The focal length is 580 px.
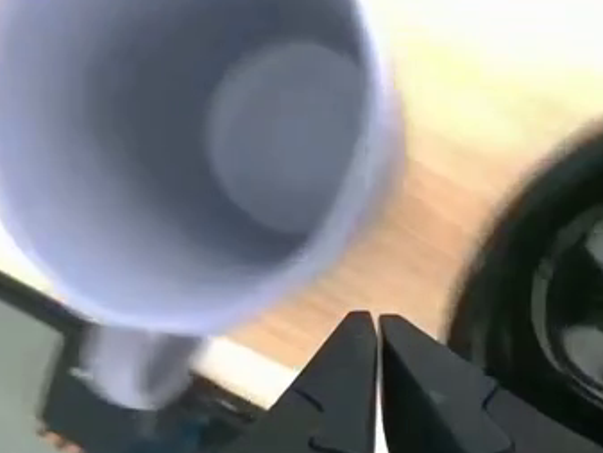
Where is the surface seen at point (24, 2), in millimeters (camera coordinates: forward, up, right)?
(121, 45, -56)

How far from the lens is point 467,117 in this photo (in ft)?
0.618

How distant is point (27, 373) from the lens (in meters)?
1.570

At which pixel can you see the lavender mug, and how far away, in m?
(194,115), 0.191 m

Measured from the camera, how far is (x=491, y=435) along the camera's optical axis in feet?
0.199

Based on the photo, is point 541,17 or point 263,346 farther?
point 263,346

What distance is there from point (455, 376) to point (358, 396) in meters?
0.014

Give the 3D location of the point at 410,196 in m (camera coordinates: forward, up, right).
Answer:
(0.196, 0.010, 0.037)

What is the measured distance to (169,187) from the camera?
0.566 ft

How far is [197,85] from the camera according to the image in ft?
0.607

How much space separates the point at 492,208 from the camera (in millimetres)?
188

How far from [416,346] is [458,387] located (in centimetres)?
1.5

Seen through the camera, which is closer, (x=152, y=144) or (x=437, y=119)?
(x=152, y=144)

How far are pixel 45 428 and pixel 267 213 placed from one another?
1.601 metres

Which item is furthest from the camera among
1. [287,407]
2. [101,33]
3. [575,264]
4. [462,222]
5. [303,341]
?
[303,341]

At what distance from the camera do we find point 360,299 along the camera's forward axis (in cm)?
20.5

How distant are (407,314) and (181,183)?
87 millimetres

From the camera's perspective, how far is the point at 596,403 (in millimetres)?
161
